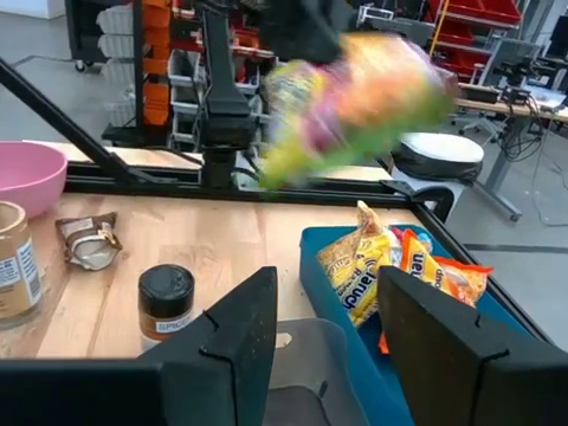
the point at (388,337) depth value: 10 cm
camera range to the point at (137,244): 51 cm
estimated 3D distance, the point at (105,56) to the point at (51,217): 249 cm
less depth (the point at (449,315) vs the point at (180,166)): the point at (449,315)
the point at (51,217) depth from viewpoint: 53 cm
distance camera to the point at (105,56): 260 cm
